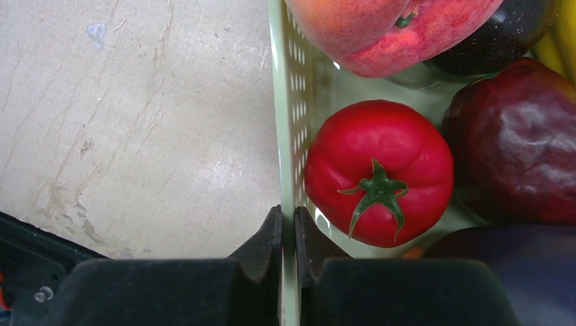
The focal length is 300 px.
To carry something from the peach located at <375, 45> over to the yellow pepper located at <555, 49>, which direction in the camera image does the arm travel, right or left? right
If a tool must reach the yellow pepper located at <555, 49> from the side facing the peach located at <375, 45>, is that left or right, from the camera's view? left
